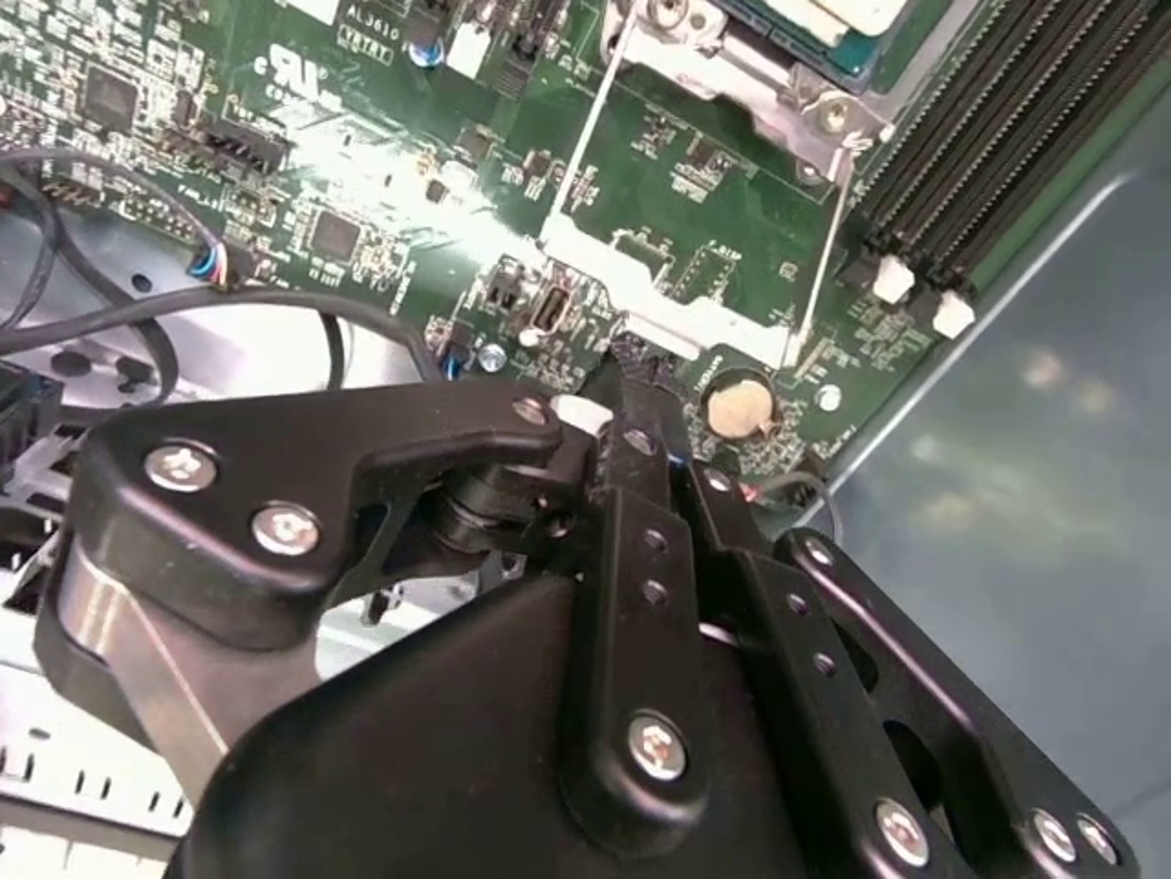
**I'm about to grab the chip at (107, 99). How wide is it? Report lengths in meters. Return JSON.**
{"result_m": 0.013}

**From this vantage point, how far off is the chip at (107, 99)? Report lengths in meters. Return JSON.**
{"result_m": 0.172}

